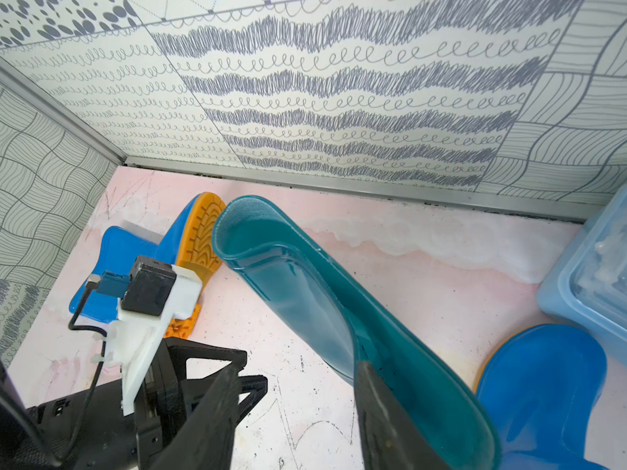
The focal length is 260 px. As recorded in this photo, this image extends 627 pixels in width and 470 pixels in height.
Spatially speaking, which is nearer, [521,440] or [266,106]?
[521,440]

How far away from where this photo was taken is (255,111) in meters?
0.366

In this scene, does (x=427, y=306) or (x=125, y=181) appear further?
(x=125, y=181)

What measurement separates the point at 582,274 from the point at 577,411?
11.6 cm

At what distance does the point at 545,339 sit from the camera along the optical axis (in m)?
0.296

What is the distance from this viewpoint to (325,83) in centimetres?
30.0

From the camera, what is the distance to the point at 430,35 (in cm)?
23.4

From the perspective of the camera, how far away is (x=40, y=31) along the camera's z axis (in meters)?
0.339

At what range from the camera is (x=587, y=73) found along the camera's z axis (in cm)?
23.5

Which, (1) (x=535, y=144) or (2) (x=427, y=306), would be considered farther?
(2) (x=427, y=306)

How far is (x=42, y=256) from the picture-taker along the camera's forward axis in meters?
0.533

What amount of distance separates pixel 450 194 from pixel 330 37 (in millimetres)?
269

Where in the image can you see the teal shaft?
(286, 277)

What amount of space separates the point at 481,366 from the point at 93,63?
0.657 m

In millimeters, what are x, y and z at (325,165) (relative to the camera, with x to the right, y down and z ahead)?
(18, -107, 435)

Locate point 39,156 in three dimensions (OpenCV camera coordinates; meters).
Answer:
(-0.562, -0.150, 0.492)

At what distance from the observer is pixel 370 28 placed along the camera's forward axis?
239 mm

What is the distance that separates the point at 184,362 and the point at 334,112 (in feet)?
1.000
